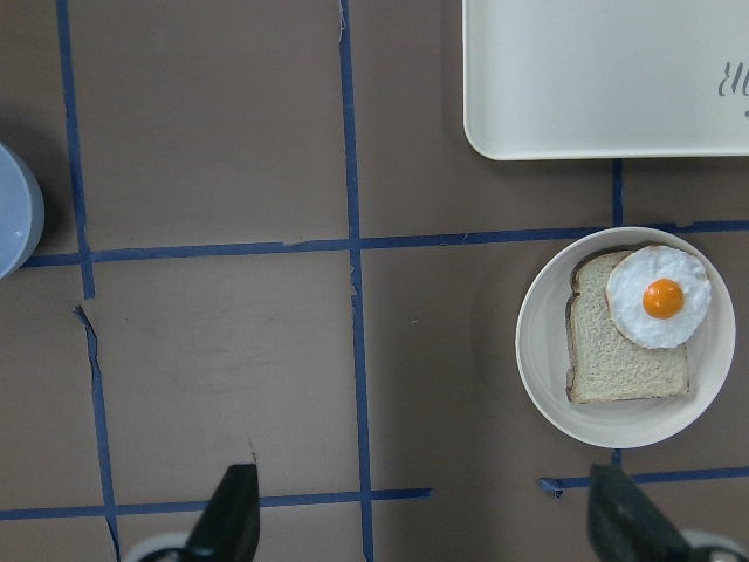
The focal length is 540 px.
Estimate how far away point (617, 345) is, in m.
0.487
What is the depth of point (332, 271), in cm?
49.3
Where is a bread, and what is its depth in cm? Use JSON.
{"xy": [612, 369], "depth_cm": 48.8}
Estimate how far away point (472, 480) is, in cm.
51.7
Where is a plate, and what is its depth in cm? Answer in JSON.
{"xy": [625, 424], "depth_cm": 50.1}
